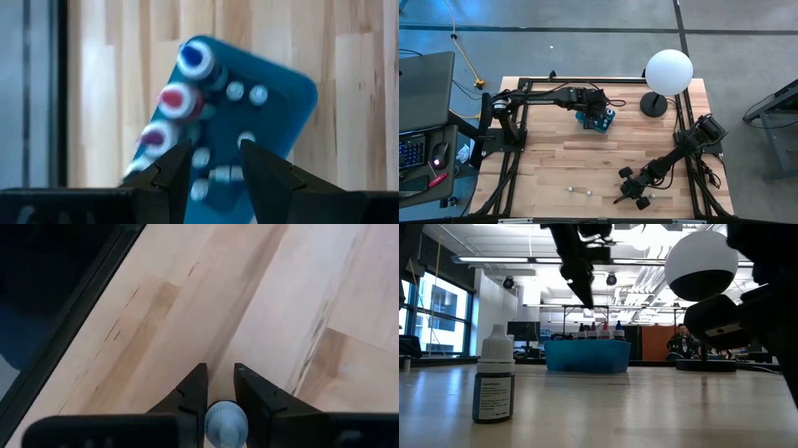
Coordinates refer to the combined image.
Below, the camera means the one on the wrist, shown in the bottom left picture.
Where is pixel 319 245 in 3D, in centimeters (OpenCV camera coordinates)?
(7.1, -5.6, 12.4)

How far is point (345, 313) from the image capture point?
4.43 inches

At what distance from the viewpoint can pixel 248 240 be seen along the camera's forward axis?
0.434 feet

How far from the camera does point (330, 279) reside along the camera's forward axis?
118 mm

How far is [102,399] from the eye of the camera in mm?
121

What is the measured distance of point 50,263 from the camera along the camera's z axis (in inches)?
5.95

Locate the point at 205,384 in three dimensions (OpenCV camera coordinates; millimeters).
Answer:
(1, 19, 82)

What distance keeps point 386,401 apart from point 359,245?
89 millimetres

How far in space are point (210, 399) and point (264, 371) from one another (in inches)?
1.31

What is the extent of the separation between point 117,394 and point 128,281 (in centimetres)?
7.4

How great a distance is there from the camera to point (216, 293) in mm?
127

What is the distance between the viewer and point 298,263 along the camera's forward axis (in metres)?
0.12

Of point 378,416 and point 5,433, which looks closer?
point 378,416

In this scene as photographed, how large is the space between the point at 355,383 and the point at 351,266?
0.222 feet

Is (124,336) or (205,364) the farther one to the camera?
(124,336)

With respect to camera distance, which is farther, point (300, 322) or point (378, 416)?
point (300, 322)

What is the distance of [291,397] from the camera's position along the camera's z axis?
6.8 cm
